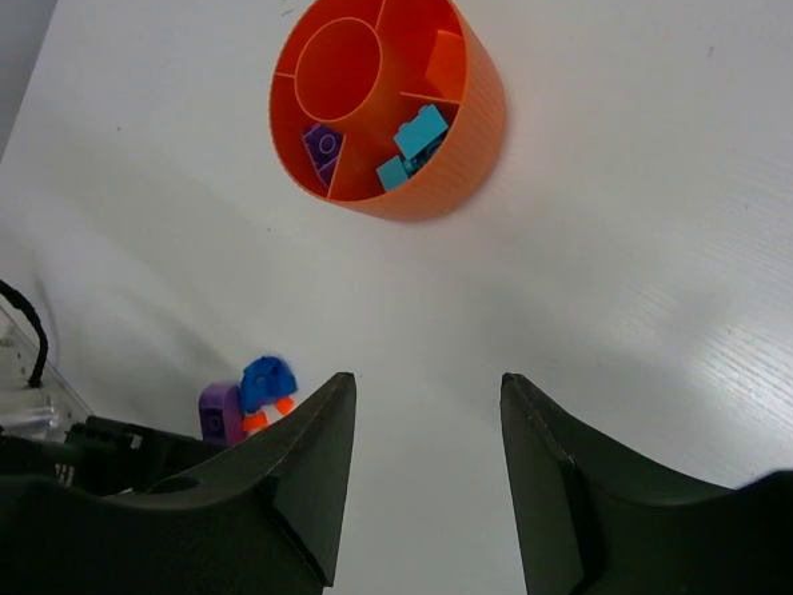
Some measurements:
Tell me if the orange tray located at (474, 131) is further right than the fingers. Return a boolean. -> True
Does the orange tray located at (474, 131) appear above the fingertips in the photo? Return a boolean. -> True.
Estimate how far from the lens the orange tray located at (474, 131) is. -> 319 mm.
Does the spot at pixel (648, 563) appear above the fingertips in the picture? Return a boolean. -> False.
